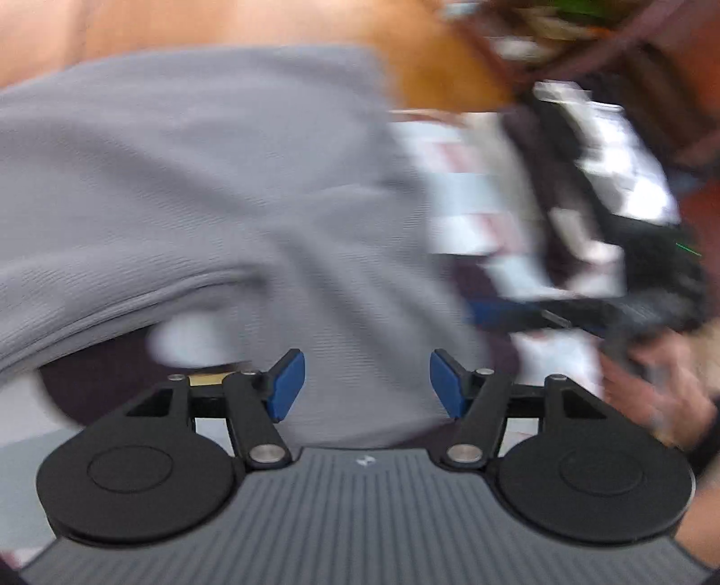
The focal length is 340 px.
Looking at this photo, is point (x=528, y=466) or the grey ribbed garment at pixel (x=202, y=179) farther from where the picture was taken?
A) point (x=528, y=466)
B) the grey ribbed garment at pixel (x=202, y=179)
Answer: B) the grey ribbed garment at pixel (x=202, y=179)
